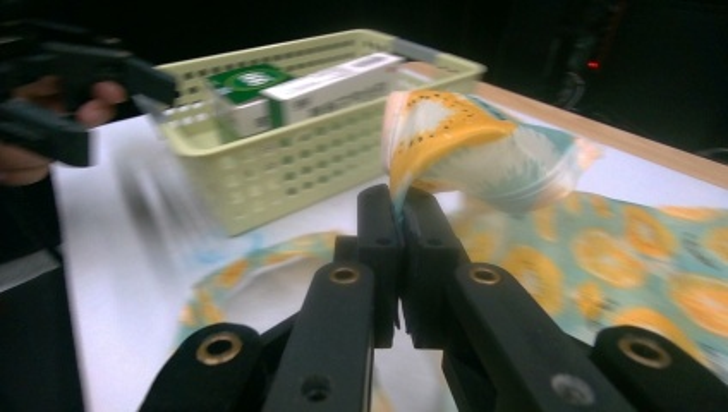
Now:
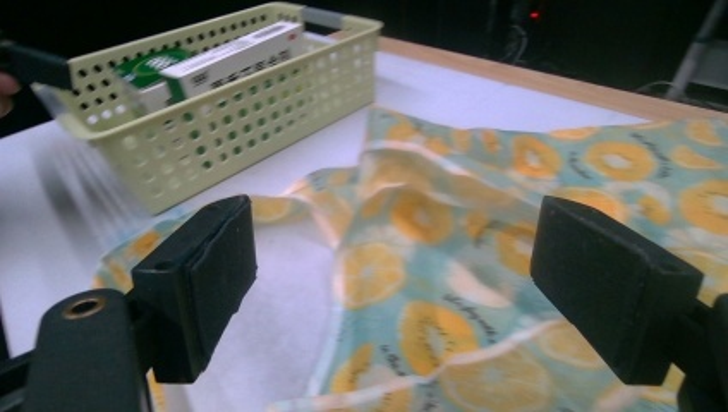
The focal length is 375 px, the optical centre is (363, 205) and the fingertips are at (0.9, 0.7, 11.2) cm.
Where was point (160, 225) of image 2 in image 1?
[251, 254]
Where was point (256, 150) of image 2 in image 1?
[340, 181]
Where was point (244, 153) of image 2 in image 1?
[328, 183]
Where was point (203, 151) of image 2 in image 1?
[291, 178]
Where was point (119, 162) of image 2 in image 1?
[212, 180]
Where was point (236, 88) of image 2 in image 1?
[338, 118]
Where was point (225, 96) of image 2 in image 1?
[326, 125]
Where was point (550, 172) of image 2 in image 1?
[663, 252]
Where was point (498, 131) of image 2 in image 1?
[608, 198]
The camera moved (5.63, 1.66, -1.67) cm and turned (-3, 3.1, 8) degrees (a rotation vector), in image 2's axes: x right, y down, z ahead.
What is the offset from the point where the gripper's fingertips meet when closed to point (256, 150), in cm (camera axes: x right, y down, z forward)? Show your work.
In image 1: (340, 181)
Lens distortion: small
Corrected for the turn = (340, 181) rotated by (3, -3.1, -8) degrees = (315, 166)
Disparity in x = 315 - 256 = 59 px
Pixels from centre = 315 - 363 = -48 px
Depth = (focal length * move right - pixels from centre * move ahead) / disparity = (375 * 5.63 - (-48) * (-1.67)) / 59 = (2111.25 - 80.16) / 59 = 2031.09 / 59 = 34.4 cm
Right of the camera = (x - centre x) * depth / focal length = (256 - 363) * 34.4 / 375 = -9.8 cm
Down from the camera = (y - centre y) * depth / focal length = (150 - 205) * 34.4 / 375 = -5.0 cm
From the fingertips = (right, down, depth) - fingertips = (-9.8, -5.0, 34.4) - (0.9, 0.7, 11.2) = (-10.7, -5.7, 23.2) cm
Would the fingertips close on that exact spot? no
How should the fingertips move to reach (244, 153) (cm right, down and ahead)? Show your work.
In image 1: (328, 183)
Lens distortion: small
Corrected for the turn = (328, 183) rotated by (3, -3.1, -8) degrees = (303, 170)
Disparity in x = 303 - 244 = 59 px
Pixels from centre = 303 - 363 = -60 px
Depth = (focal length * move right - pixels from centre * move ahead) / disparity = (375 * 5.63 - (-60) * (-1.67)) / 59 = (2111.25 - 100.2) / 59 = 2011.05 / 59 = 34.1 cm
Right of the camera = (x - centre x) * depth / focal length = (244 - 363) * 34.1 / 375 = -10.8 cm
Down from the camera = (y - centre y) * depth / focal length = (153 - 205) * 34.1 / 375 = -4.7 cm
From the fingertips = (right, down, depth) - fingertips = (-10.8, -4.7, 34.1) - (0.9, 0.7, 11.2) = (-11.7, -5.4, 22.9) cm
Would the fingertips close on that exact spot? no
